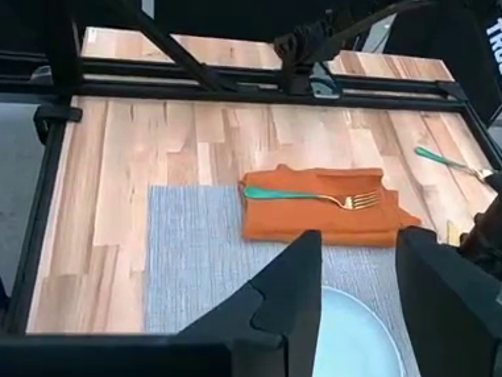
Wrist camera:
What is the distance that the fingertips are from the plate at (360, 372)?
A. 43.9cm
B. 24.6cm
A.
